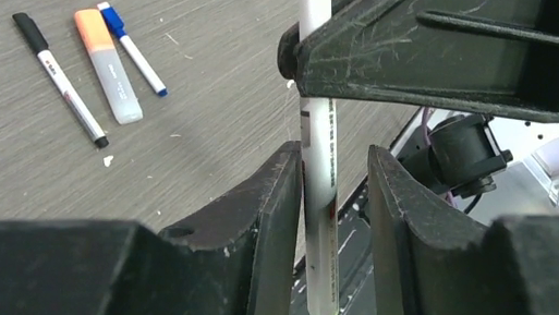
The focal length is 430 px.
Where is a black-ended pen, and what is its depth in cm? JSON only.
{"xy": [27, 25], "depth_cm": 37.1}
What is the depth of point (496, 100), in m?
0.12
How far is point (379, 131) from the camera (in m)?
0.59
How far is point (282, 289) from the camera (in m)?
0.10
